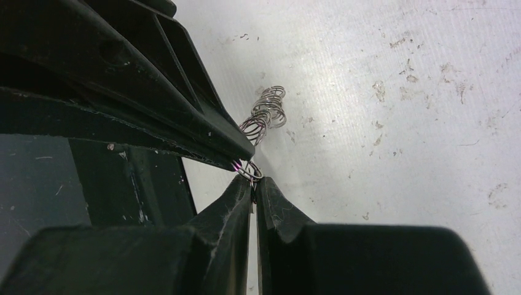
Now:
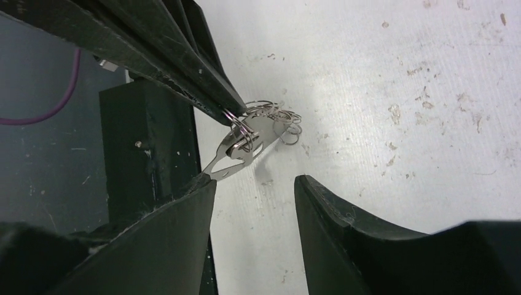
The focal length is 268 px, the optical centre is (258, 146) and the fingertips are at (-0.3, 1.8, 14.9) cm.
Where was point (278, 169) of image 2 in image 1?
[265, 157]
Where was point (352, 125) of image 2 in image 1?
[337, 106]
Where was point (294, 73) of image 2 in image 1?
[271, 54]
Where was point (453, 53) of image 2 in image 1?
[436, 20]
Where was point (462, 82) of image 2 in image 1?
[445, 51]
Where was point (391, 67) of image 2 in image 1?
[373, 40]
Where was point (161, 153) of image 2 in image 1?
[138, 154]
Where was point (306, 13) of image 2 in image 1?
out of view
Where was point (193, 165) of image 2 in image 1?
[175, 163]
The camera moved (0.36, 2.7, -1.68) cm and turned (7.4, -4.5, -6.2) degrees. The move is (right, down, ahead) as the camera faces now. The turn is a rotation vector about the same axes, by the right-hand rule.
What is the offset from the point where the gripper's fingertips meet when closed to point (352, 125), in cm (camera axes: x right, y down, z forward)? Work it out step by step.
In image 1: (337, 106)
Lens distortion: small
Without the rotation = (337, 106) rotated by (-7.4, 4.5, 6.2) degrees = (362, 150)
Disparity in y = 150 - 125 = 25 px
Pixels from centre = 150 - 146 = 4 px
Depth = (focal length · move down - pixels from centre · move ahead) / disparity = (268 · 2.7 - 4 · (-1.68)) / 25 = (723.6 - (-6.72)) / 25 = 730.32 / 25 = 29.2 cm
Right of the camera = (x - centre x) · depth / focal length = (352 - 258) · 29.2 / 268 = 10.2 cm
Down from the camera = (y - centre y) · depth / focal length = (125 - 146) · 29.2 / 268 = -2.3 cm
From the fingertips = (right, down, depth) - fingertips = (10.2, -2.3, 29.2) - (-0.3, 1.8, 14.9) = (10.5, -4.1, 14.3) cm
Would closing now pinch that exact spot? no
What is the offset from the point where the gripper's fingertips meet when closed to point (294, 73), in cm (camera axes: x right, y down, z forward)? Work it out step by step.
In image 1: (271, 54)
Lens distortion: small
Without the rotation = (271, 54) rotated by (-7.4, 4.5, 6.2) degrees = (299, 94)
Disparity in y = 94 - 73 = 21 px
Pixels from centre = 94 - 146 = -52 px
Depth = (focal length · move down - pixels from centre · move ahead) / disparity = (268 · 2.7 - (-52) · (-1.68)) / 21 = (723.6 - 87.36) / 21 = 636.24 / 21 = 30.3 cm
Right of the camera = (x - centre x) · depth / focal length = (294 - 258) · 30.3 / 268 = 4.1 cm
Down from the camera = (y - centre y) · depth / focal length = (73 - 146) · 30.3 / 268 = -8.3 cm
From the fingertips = (right, down, depth) - fingertips = (4.1, -8.3, 30.3) - (-0.3, 1.8, 14.9) = (4.4, -10.1, 15.4) cm
Would closing now pinch that exact spot? no
